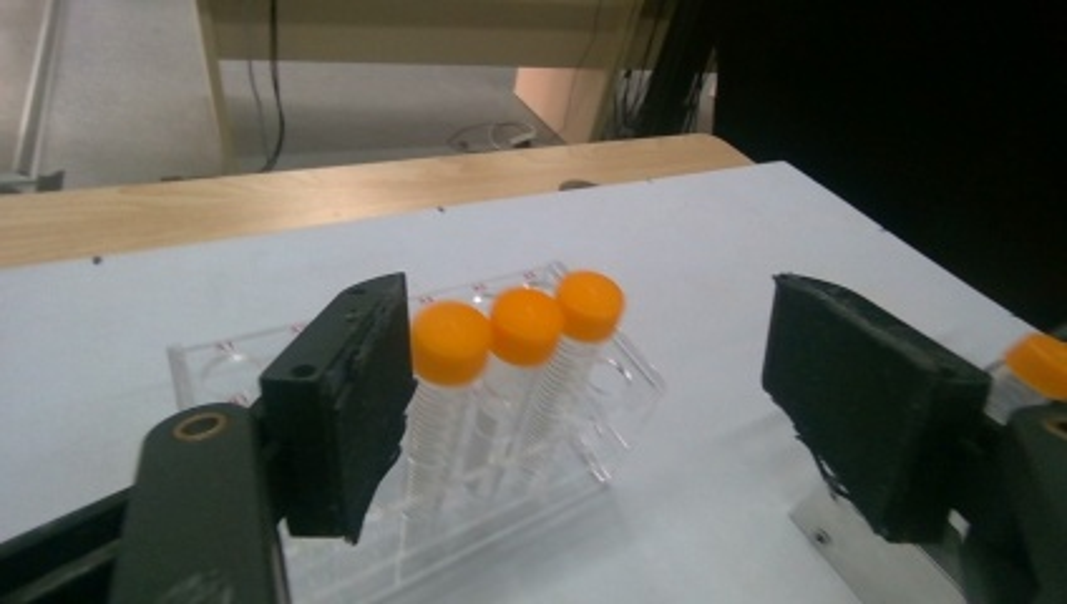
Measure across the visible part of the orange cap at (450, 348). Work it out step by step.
Physical span ≈ 2.1 cm
Endpoints: (450, 303), (450, 383)
Span in the image = 383 - 303 = 80 px
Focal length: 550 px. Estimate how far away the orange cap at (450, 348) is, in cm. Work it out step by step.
Distance = focal length * physical span / span in the image = 550 * 2.1 / 80 = 14.4 cm
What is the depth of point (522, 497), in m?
0.232
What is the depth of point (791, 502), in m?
0.265
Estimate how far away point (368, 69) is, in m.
2.170
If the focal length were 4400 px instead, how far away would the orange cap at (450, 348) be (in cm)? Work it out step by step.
Distance = focal length * physical span / span in the image = 4400 * 2.1 / 80 = 115.5 cm
